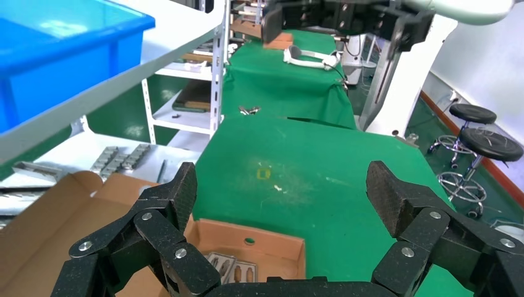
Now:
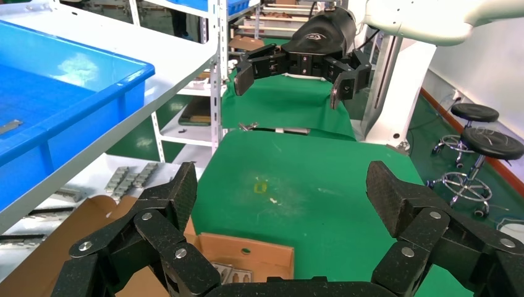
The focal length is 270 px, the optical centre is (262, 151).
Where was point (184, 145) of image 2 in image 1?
[178, 131]
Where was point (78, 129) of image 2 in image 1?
[56, 75]
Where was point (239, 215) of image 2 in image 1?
[241, 202]
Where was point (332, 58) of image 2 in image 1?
[381, 5]
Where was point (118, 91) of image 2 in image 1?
[110, 36]
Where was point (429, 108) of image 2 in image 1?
[425, 108]
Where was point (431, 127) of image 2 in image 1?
[426, 127]
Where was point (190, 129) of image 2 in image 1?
[184, 115]
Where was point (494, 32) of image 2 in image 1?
[495, 34]
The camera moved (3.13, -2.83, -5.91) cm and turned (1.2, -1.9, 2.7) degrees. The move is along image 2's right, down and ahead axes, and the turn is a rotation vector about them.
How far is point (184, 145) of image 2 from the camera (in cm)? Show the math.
In image 1: (178, 131)
Lens distortion: small
With the camera's turn undone = (178, 131) rotated by (-1.2, 1.9, -2.7) degrees = (187, 141)
Parallax in y = 141 - 145 = -4 px, too small to triangulate
Depth by eye ≈ 206.0 cm
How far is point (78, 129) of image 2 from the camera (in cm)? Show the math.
In image 1: (56, 75)
Lens distortion: small
With the camera's turn undone = (56, 75) rotated by (-1.2, 1.9, -2.7) degrees = (68, 92)
Parallax in y = 92 - 129 = -37 px
Pixels from centre = 92 - 151 = -59 px
Depth = (focal length · move down - pixels from centre · move ahead) / parallax = (270 · (-2.83) - (-59) · (-5.91)) / (-37) = (-764.1 - 348.69) / (-37) = -1112.79 / (-37) = 30.1 cm
